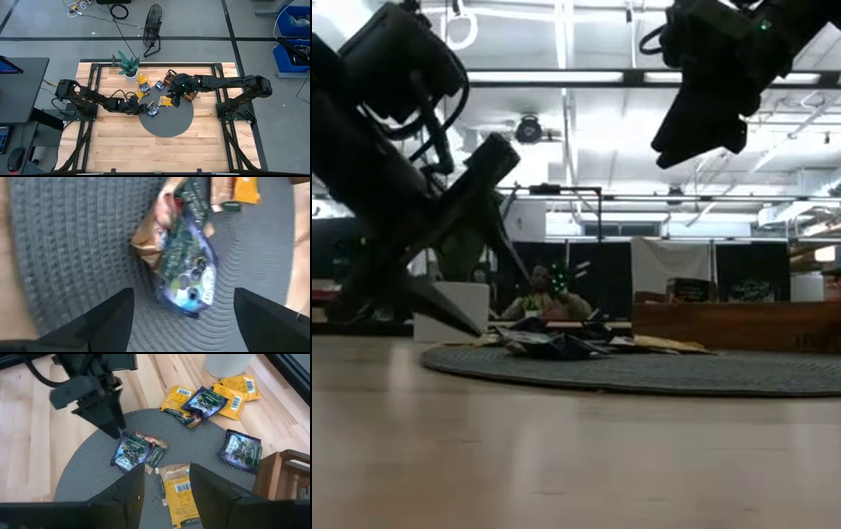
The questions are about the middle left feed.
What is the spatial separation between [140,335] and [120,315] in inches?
2.25

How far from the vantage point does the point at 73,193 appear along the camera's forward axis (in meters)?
0.103

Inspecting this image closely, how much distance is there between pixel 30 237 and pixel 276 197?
289 mm

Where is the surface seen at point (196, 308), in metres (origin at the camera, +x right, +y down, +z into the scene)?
(0.030, 0.031, 0.154)

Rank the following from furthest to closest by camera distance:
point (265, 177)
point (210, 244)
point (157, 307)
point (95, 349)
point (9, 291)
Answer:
point (265, 177) → point (210, 244) → point (157, 307) → point (9, 291) → point (95, 349)

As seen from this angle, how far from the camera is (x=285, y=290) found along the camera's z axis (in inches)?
12.61

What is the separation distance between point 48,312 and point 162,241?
0.227 feet

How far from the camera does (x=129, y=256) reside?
0.414 ft

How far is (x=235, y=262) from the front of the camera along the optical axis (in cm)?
21.3

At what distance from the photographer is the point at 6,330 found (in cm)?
9.1

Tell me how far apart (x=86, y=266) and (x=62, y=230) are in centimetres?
2.0

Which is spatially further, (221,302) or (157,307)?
(221,302)

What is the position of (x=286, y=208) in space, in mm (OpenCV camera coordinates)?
(191, -81, 301)

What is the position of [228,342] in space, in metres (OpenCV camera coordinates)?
(0.074, 0.078, 0.213)

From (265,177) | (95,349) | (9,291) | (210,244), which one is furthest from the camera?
(265,177)

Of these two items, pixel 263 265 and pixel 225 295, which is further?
pixel 263 265

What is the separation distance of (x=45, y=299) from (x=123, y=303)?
0.038m

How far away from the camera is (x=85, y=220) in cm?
10.8

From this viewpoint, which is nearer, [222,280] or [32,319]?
[32,319]

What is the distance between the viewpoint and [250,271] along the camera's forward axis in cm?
23.8

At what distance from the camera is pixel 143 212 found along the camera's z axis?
131 mm

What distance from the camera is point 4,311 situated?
0.090 meters

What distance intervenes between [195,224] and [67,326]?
0.113 metres
